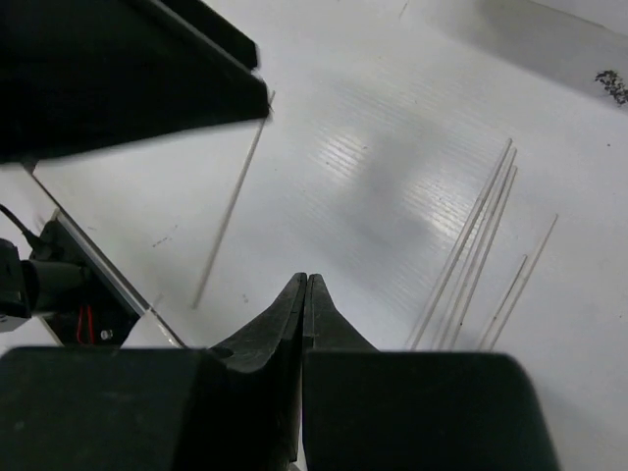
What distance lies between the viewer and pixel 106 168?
472 mm

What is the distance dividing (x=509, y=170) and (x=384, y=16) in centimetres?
17.6

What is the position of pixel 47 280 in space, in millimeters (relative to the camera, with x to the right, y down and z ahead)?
(-295, 51, 408)

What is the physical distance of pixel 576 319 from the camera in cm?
26.0

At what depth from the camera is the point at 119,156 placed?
0.463 meters

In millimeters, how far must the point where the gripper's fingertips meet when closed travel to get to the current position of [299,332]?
59

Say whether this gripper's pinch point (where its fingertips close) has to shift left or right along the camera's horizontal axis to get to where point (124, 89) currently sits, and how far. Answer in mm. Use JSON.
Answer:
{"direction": "left", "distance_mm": 51}

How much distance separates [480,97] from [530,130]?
0.045 metres

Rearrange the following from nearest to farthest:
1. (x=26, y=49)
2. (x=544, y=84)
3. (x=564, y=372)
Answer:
1. (x=26, y=49)
2. (x=564, y=372)
3. (x=544, y=84)

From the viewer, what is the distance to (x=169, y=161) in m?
0.429

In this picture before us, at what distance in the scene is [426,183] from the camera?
0.310m

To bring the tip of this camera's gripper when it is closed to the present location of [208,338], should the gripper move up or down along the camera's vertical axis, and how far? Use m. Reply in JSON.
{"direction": "down", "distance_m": 0.087}

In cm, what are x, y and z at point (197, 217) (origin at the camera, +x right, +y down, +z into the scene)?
(-13.1, -1.6, 40.4)

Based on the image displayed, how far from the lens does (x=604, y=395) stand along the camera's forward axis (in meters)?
0.249

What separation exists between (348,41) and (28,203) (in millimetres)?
488

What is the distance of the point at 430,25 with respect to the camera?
0.320 m

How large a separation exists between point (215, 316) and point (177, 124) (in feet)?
0.976

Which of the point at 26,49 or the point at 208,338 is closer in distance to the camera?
the point at 26,49

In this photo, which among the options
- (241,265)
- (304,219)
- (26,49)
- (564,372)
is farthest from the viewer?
(241,265)

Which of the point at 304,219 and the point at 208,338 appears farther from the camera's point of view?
the point at 208,338

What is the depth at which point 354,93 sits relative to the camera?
0.343m

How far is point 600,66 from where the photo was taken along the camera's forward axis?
0.876ft

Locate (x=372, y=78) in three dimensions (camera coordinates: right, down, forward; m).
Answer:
(0.044, -0.135, 0.337)

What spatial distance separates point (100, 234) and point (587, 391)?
0.505m

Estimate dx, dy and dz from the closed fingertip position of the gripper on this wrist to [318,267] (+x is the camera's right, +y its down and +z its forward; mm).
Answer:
(2, 12, 193)

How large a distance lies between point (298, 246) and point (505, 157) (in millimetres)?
185

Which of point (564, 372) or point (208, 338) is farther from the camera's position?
point (208, 338)
